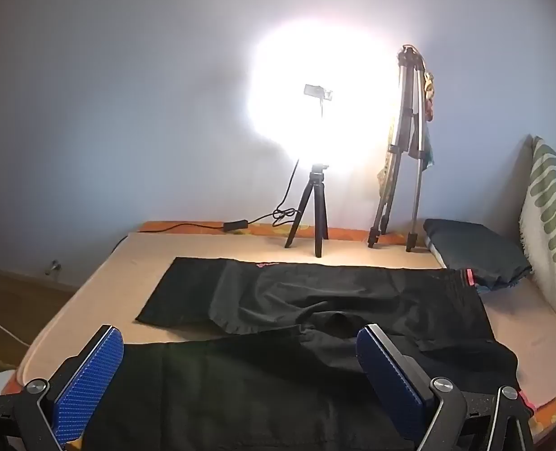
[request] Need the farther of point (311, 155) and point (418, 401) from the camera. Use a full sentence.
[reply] From the camera's viewpoint, the farther of point (311, 155) and point (418, 401) is point (311, 155).
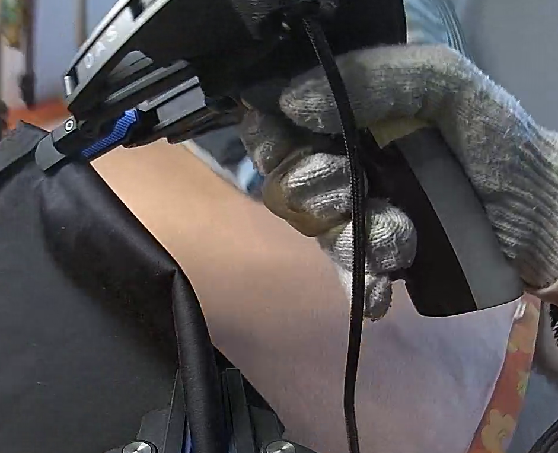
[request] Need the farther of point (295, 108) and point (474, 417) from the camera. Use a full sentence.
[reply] From the camera's viewpoint, the farther of point (295, 108) and point (474, 417) is point (474, 417).
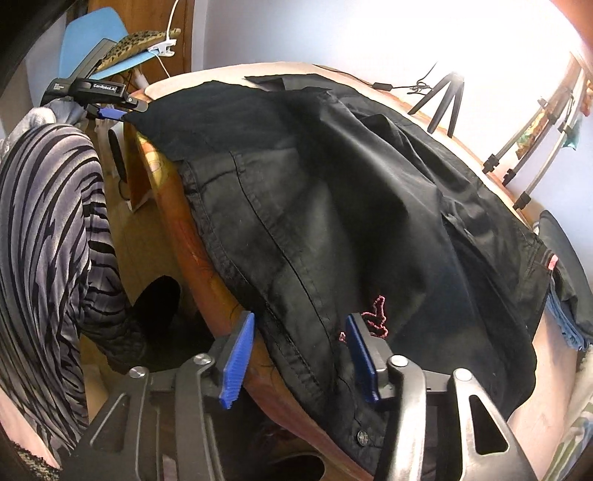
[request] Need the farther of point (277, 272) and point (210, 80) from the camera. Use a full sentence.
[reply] From the camera's viewpoint, the farther of point (277, 272) and point (210, 80) is point (210, 80).
